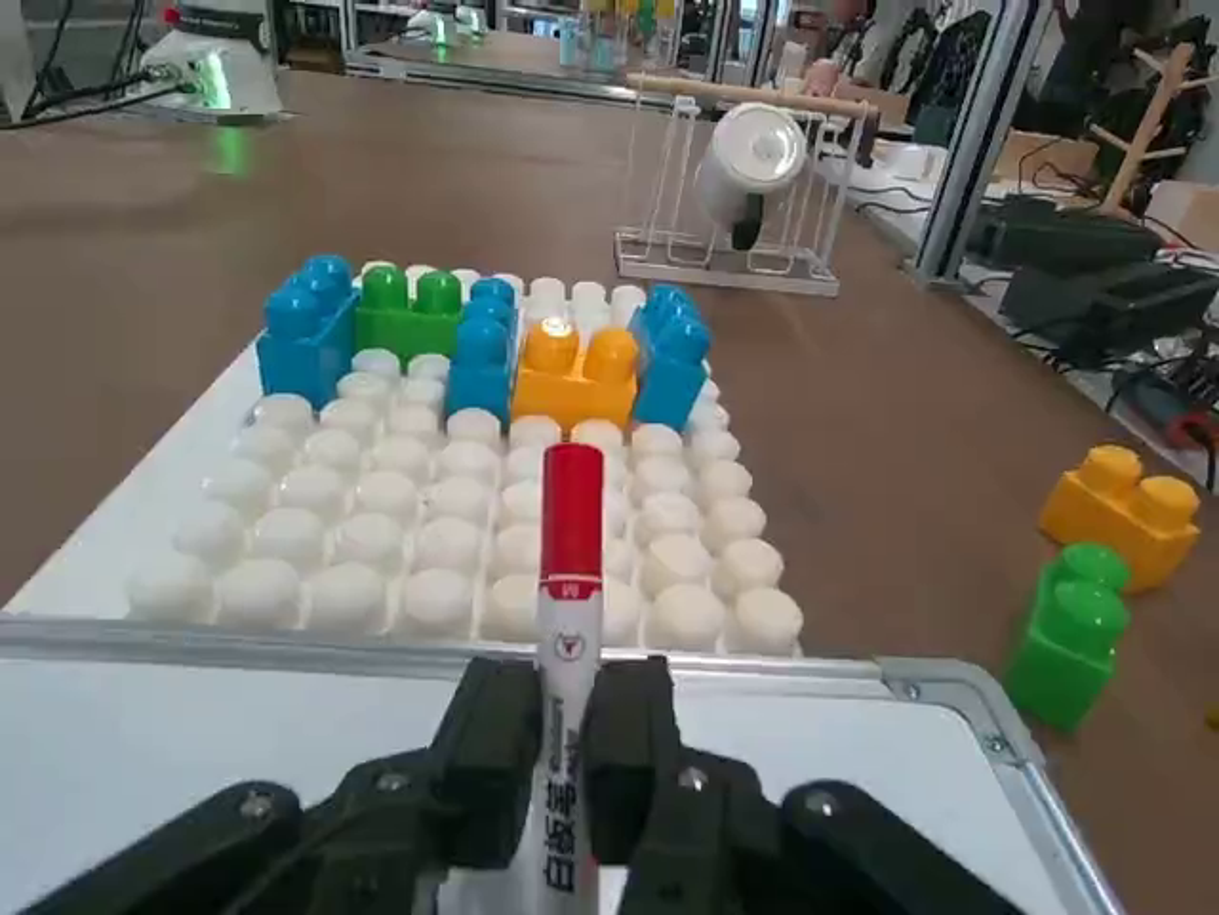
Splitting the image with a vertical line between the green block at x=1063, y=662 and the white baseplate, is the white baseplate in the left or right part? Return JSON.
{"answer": "left"}

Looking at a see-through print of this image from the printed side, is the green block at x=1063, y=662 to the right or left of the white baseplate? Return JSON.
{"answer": "right"}

